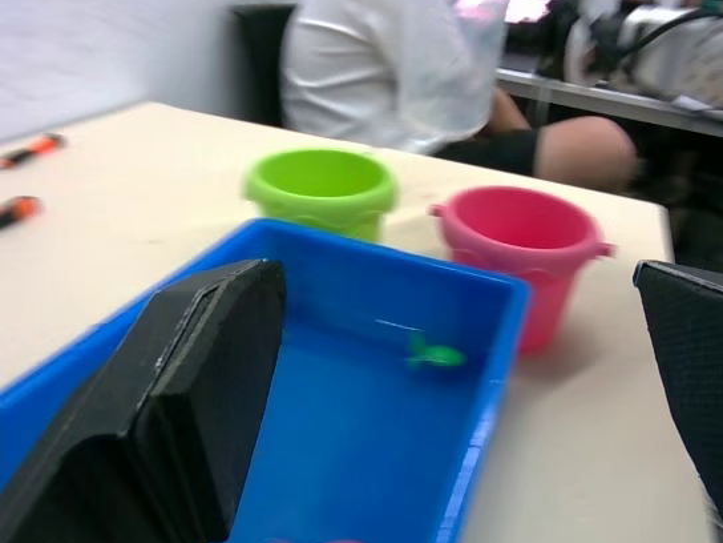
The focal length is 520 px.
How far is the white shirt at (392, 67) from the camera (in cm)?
91.9
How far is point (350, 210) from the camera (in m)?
0.362
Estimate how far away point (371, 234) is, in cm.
39.0
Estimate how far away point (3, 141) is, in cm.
62.9
